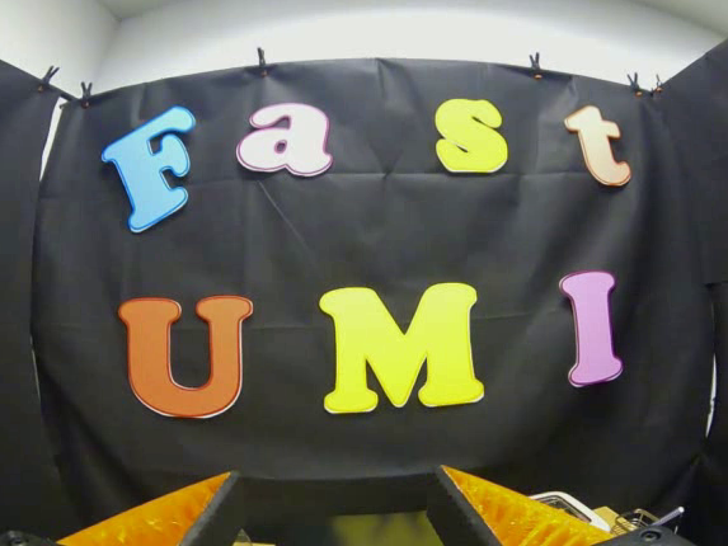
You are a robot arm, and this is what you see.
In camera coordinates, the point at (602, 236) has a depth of eighty-five centimetres.
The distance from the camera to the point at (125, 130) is eighty-five centimetres.
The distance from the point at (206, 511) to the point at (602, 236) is ninety-nine centimetres.
